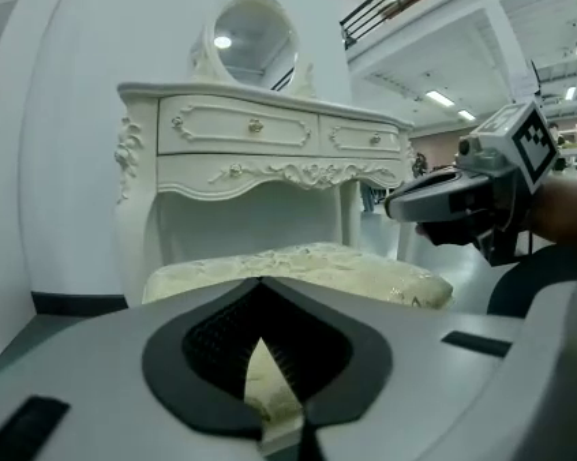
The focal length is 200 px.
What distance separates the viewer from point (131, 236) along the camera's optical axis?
0.308 metres

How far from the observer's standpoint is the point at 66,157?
0.427m

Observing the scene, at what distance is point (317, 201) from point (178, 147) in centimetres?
62.6

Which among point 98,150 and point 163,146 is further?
point 98,150

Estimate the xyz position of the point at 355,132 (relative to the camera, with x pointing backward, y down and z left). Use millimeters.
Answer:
(-560, -279, -207)

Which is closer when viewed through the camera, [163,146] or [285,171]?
[163,146]

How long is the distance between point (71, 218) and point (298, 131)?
0.805 metres

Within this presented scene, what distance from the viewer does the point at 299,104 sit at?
44.5cm

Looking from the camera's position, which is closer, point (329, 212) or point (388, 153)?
point (388, 153)

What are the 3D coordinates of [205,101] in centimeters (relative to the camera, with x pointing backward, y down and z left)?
(-32.4, -24.7, 15.8)

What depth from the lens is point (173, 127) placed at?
12.18 inches

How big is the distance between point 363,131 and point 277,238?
1.576 ft

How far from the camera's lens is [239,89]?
350mm

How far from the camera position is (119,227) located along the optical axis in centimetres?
30.1

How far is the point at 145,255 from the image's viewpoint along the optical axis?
1.072ft

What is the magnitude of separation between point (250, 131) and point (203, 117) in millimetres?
103

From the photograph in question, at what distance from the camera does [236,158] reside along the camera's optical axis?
385 mm

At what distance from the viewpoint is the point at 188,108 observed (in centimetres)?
31.1

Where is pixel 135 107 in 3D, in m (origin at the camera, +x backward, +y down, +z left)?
(-0.272, -0.221, 0.284)

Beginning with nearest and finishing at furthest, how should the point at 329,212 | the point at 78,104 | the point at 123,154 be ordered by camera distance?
the point at 123,154 → the point at 78,104 → the point at 329,212

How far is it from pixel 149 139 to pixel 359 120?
1.875ft

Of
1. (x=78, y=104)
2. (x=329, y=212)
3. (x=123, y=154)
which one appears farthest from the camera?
(x=329, y=212)

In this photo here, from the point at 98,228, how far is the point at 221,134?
23.52 inches
